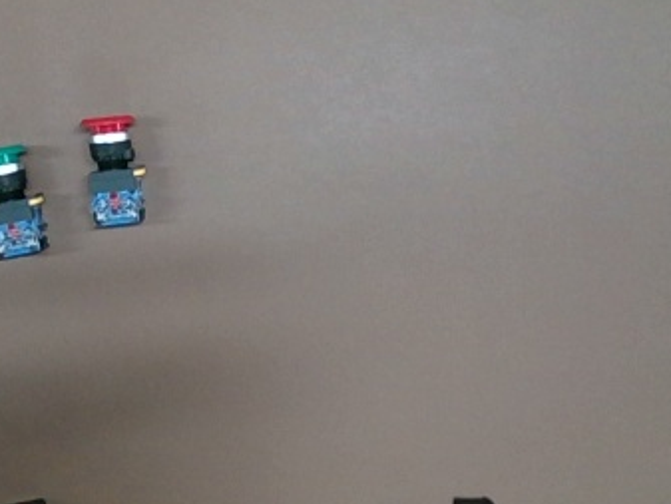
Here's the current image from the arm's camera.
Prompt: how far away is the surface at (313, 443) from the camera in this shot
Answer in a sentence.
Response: The surface at (313, 443) sits 60.1 centimeters from the camera.

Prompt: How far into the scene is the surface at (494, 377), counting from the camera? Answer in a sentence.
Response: Seen from the camera, the surface at (494, 377) lies at a depth of 60.8 centimeters.

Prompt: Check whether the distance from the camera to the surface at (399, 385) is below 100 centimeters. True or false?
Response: True.

